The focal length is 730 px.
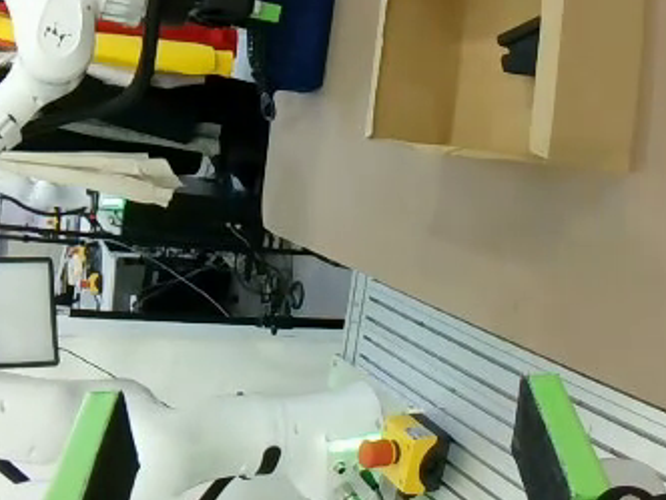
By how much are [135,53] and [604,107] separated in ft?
5.289

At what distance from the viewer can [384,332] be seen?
102.0 centimetres

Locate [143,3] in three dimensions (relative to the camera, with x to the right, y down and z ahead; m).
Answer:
(-0.229, -0.296, 0.823)

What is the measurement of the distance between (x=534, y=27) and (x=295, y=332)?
2.851 ft

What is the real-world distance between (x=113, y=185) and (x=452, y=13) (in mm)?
1481

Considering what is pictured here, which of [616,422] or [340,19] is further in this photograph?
[340,19]

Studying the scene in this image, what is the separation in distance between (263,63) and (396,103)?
0.360m

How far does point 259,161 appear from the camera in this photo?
2.137m

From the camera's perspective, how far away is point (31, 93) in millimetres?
793

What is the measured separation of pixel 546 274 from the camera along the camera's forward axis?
0.564 meters

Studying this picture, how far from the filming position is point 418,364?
949 mm

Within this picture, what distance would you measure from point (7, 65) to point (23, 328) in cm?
101.5

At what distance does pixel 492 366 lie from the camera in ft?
2.679

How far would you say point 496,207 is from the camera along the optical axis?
624 millimetres

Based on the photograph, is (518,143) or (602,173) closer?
(602,173)

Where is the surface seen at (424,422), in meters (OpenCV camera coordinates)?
(0.119, 0.225, 0.925)

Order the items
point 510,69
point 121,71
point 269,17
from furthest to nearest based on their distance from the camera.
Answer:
1. point 121,71
2. point 269,17
3. point 510,69

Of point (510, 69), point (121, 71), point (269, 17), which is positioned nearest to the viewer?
point (510, 69)

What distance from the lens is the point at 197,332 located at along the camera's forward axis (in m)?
1.255

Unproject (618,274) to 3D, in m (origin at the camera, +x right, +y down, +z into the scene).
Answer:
(0.205, 0.020, 0.496)

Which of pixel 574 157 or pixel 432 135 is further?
pixel 432 135

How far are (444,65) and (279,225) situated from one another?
436mm

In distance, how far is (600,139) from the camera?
47.0 cm
